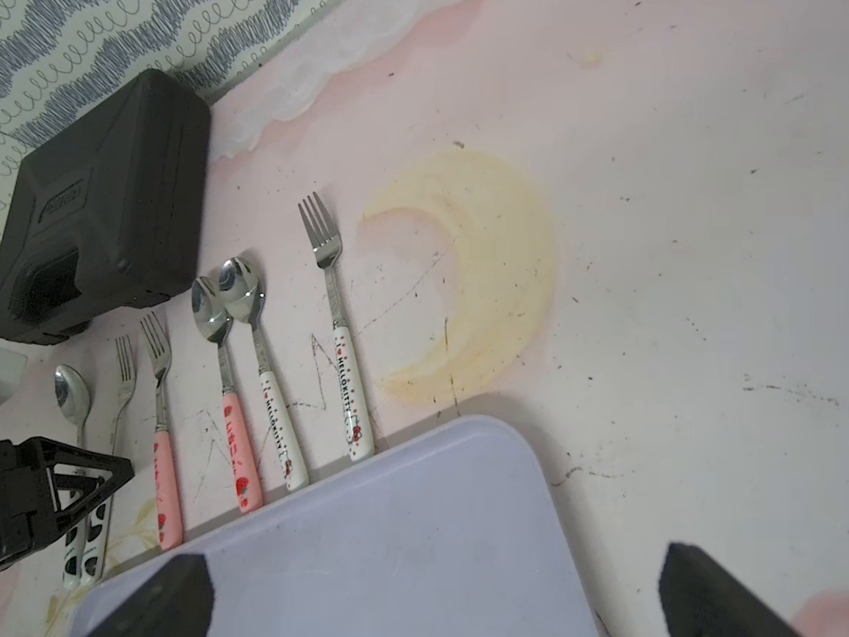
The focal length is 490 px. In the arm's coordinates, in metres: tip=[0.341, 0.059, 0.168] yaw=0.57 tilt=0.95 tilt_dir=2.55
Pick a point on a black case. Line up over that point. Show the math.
Black case: at (101, 235)
Going straight down, the gripper lands at: (601, 539)
Error right in the picture ≈ -0.346 m
Error up in the picture ≈ 0.196 m
Picture right, in the arm's axes = (cos(yaw), sin(yaw)) = (cos(0.57), sin(0.57)) = (0.842, 0.540)
Picture up, in the arm's axes = (-sin(yaw), cos(yaw)) = (-0.540, 0.842)
Move = error right × picture right + error up × picture up = -0.346 × (0.842, 0.540) + 0.196 × (-0.540, 0.842) = (-0.397, -0.022) m
New position = tip + move = (0.341, 0.059) + (-0.397, -0.022) = (-0.056, 0.037) m
Distance to move = √((-0.397)² + (-0.022)²) = 0.398 m
Lined up to begin with (within 0.02 m)? 0.398 ≥ 0.02, so no
